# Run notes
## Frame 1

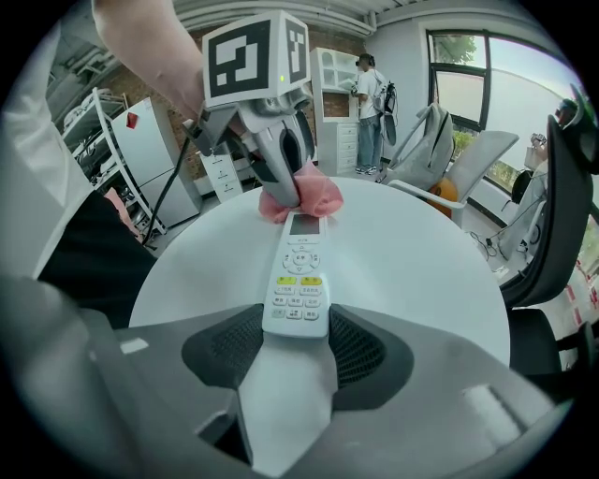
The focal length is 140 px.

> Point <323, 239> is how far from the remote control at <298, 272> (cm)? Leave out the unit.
4.4
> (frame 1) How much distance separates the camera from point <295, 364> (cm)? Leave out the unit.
8.5
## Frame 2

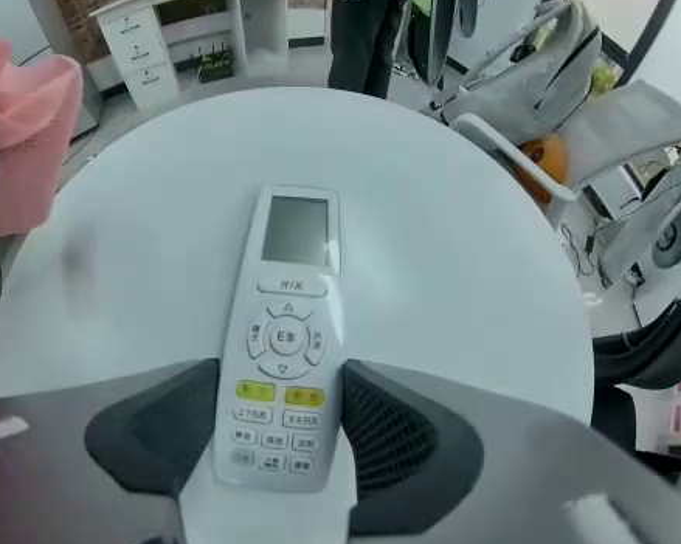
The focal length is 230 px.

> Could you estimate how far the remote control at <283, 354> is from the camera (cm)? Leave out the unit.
10.6
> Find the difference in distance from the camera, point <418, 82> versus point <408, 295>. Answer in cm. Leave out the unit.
153.2
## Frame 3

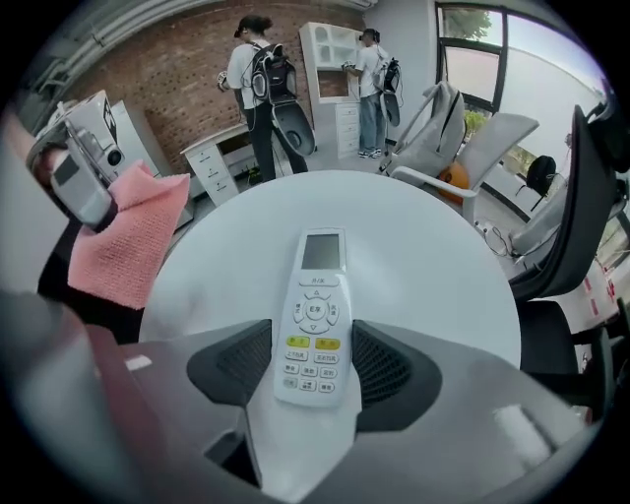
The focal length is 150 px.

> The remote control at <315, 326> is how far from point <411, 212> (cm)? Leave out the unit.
18.4
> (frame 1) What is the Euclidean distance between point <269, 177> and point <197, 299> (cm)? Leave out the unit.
16.1
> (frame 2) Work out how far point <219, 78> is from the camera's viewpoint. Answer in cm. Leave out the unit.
121.3
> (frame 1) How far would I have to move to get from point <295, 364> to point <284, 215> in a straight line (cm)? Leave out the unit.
16.8
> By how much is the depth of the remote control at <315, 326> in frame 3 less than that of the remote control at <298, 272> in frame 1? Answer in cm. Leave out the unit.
3.2
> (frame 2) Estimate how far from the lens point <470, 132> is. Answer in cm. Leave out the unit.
42.0
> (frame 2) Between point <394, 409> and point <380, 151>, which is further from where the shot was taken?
point <380, 151>
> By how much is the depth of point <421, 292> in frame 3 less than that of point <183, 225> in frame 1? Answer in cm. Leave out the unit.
145.0
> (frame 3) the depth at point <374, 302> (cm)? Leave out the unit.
12.1
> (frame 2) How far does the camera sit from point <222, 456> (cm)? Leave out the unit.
9.1
